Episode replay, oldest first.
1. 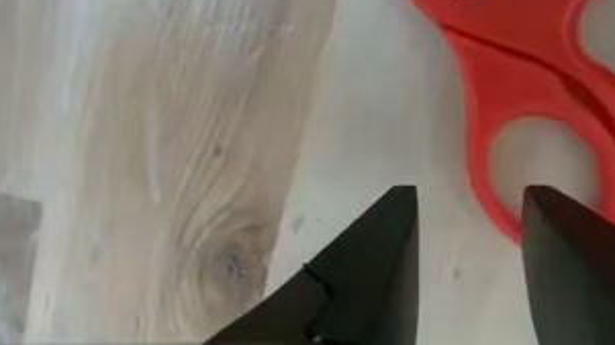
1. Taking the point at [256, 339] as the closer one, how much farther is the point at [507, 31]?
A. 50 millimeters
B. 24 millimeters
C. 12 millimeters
A
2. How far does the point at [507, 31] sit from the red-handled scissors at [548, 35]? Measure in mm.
7 millimeters
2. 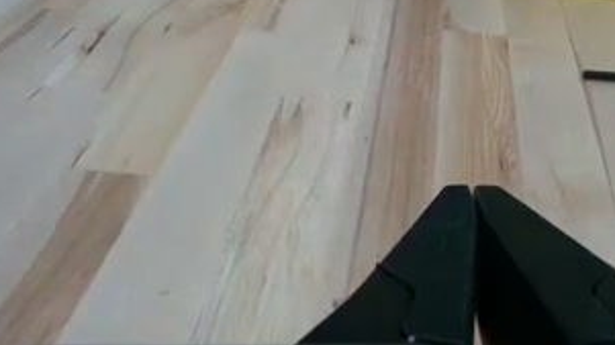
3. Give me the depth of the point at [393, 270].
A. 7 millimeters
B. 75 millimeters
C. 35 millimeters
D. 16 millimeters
B
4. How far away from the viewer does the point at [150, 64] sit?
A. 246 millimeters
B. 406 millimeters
B
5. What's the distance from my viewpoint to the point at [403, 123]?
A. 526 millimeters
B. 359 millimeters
B
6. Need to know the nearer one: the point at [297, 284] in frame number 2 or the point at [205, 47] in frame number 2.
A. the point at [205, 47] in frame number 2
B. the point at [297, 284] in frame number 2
B
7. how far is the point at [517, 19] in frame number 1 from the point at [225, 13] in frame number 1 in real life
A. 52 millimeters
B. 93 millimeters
A
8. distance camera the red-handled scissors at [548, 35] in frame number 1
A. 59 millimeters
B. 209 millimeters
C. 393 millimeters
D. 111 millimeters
D
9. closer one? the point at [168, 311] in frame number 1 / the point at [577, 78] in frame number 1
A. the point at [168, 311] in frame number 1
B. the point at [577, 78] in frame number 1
B
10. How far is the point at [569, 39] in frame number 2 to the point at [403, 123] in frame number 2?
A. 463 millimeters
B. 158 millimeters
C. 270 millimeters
B
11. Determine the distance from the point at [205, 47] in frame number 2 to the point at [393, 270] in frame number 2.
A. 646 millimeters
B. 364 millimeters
B
